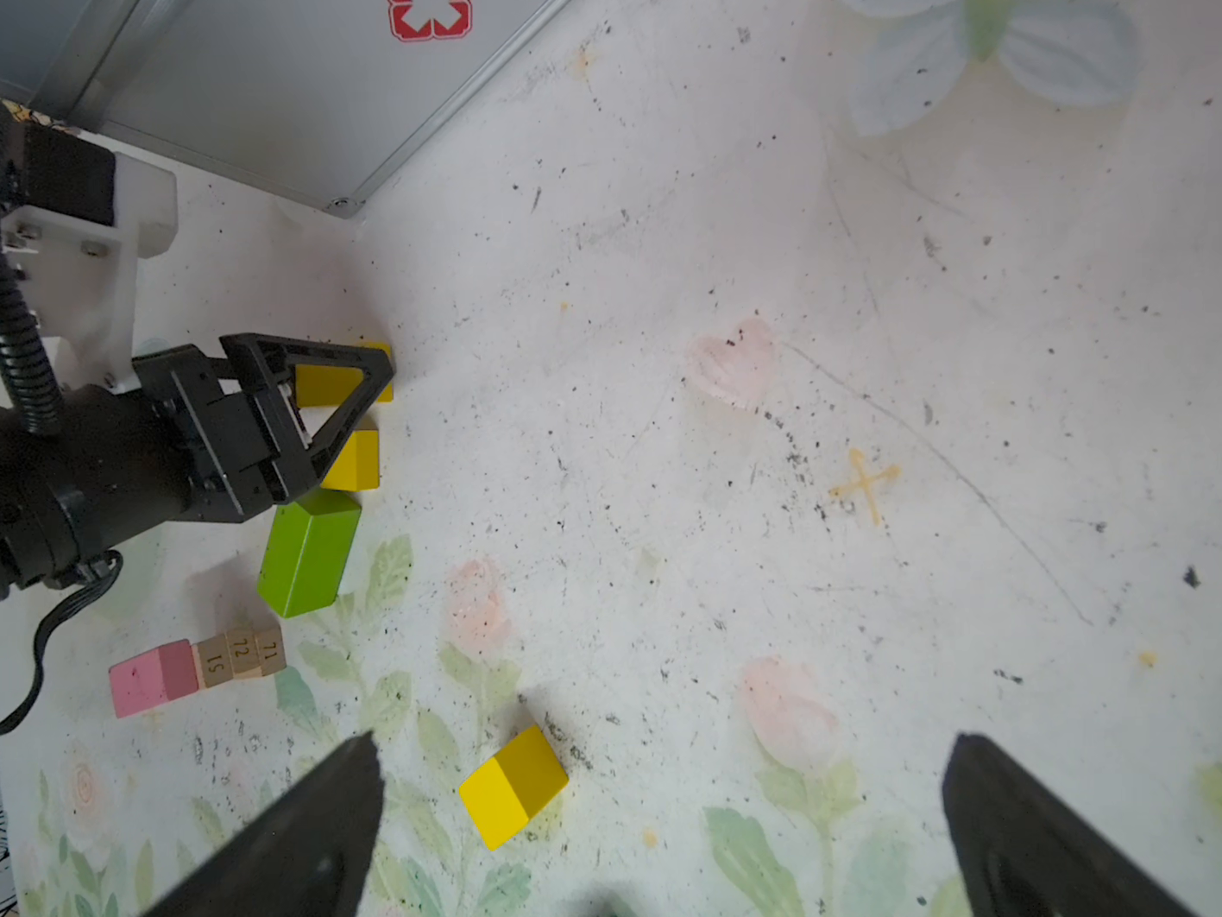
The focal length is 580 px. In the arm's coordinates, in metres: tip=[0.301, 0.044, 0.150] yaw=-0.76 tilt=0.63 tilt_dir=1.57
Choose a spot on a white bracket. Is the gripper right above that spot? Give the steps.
White bracket: at (139, 212)
Where the gripper would land: (826, 572)
Error right in the picture ~ -0.244 m
Error up in the picture ~ 0.132 m
Picture right, in the arm's axes = (cos(yaw), sin(yaw)) = (cos(-0.76), sin(-0.76)) = (0.725, -0.689)
Picture up, in the arm's axes = (-sin(yaw), cos(yaw)) = (0.689, 0.725)
Move = error right * picture right + error up * picture up = -0.244 * (0.725, -0.689) + 0.132 * (0.689, 0.725) = (-0.086, 0.264) m
Goal = tip + move = (0.301, 0.044) + (-0.086, 0.264) = (0.215, 0.308) m
Length of the move = sqrt((-0.086)**2 + 0.264**2) = 0.278 m
Lined up (within 0.02 m)? 0.278 >= 0.02, so no
